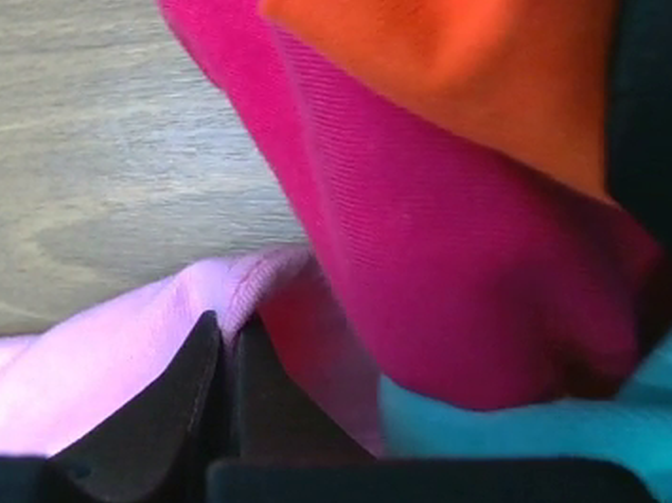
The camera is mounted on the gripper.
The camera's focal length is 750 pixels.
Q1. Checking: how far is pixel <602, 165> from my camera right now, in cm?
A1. 7 centimetres, roughly.

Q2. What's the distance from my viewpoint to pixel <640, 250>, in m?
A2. I'd say 0.10 metres.

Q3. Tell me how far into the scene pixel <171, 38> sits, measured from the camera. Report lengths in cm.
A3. That's 17 centimetres.

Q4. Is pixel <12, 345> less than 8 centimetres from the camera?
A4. no

